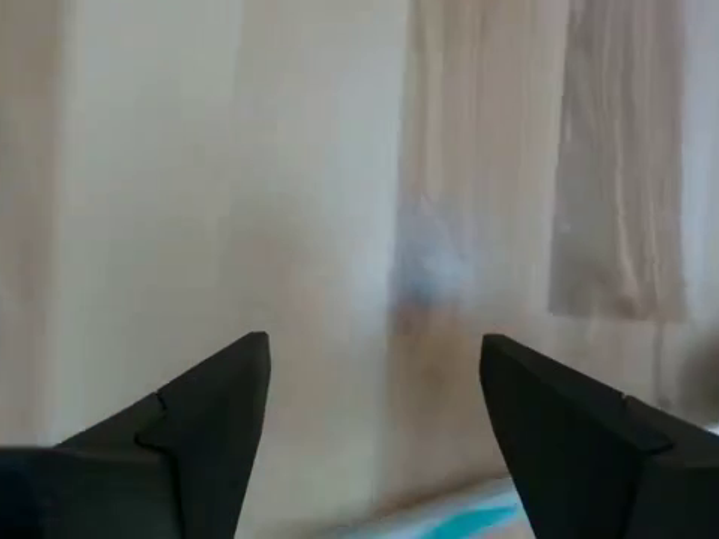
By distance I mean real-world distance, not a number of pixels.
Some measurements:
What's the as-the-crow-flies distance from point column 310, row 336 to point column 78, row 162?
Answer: 7.1 cm
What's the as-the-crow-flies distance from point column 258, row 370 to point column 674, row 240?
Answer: 11.3 cm
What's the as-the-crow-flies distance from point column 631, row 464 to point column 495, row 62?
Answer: 9.9 cm
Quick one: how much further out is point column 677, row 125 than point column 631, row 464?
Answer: 6.8 cm
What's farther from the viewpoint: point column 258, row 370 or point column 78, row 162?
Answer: Point column 78, row 162
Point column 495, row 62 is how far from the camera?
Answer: 12.5 cm
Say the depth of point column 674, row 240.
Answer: 13.1 cm
